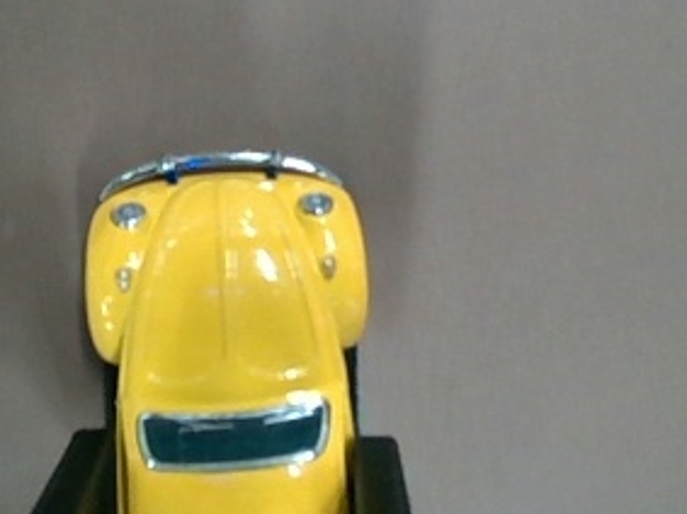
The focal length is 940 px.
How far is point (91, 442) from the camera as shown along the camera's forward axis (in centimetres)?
15.4

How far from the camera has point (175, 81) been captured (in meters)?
0.162

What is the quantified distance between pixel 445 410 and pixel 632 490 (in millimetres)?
42

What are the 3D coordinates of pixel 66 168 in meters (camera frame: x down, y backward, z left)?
(-0.016, -0.162, 0.049)

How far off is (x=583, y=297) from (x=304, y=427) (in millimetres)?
65

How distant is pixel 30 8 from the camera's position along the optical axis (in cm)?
15.5

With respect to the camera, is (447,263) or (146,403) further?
(447,263)

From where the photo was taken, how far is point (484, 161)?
174mm

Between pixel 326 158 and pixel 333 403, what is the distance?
45mm

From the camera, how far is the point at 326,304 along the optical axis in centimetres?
15.3

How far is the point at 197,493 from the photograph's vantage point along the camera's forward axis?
0.481ft

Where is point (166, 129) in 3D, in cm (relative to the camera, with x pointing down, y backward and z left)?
(-2.3, -16.3, 3.1)

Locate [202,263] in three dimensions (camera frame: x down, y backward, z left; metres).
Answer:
(0.001, -0.148, 0.022)

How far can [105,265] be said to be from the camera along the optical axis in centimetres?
15.2

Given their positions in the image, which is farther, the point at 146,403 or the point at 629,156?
the point at 629,156

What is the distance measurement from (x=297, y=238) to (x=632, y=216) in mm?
68

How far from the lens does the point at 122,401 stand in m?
0.149

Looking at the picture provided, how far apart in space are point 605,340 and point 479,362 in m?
0.025

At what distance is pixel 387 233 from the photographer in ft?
0.571

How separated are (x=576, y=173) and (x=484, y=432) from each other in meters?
0.052
